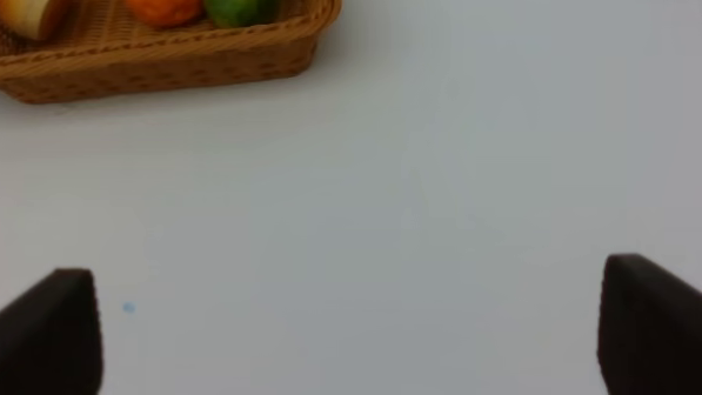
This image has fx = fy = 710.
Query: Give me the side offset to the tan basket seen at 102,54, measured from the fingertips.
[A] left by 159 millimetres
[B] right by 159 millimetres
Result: A
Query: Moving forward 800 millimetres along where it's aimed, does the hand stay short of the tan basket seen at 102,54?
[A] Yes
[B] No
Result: B
